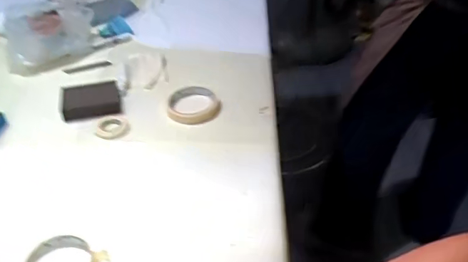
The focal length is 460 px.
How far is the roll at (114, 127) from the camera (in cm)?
76.4
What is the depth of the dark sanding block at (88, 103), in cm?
79.6
